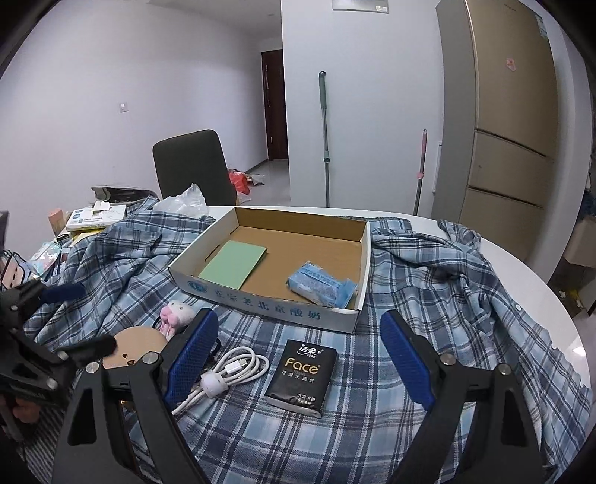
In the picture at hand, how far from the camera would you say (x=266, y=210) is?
39.3cm

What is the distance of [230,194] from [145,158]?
42.44 inches

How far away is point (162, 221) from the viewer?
0.379m

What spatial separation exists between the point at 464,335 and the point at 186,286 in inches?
13.97

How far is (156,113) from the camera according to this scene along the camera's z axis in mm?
1514

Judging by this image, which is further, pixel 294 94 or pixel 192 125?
pixel 192 125

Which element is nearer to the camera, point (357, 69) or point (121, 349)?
point (121, 349)

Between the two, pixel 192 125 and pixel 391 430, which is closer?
pixel 391 430

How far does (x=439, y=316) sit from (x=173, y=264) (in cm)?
34.6

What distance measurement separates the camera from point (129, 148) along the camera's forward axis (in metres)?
1.349

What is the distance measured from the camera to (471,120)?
63.4 centimetres

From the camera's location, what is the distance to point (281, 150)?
3.959m

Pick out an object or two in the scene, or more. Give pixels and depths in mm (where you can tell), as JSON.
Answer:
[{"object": "bench", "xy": [551, 298]}, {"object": "white cable", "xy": [223, 374]}, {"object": "blue tissue pack", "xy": [320, 288], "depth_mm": 253}, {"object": "plaid shirt", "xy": [428, 268], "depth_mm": 291}, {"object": "black tissue pack", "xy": [303, 374], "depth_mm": 175}]

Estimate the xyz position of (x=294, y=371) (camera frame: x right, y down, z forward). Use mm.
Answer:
(-2, 106, 177)

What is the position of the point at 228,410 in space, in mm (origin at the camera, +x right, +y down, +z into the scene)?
(-61, 145, 161)

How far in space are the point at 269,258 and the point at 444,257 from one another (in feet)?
0.847

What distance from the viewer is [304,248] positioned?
364mm

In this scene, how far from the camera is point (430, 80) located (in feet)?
2.864
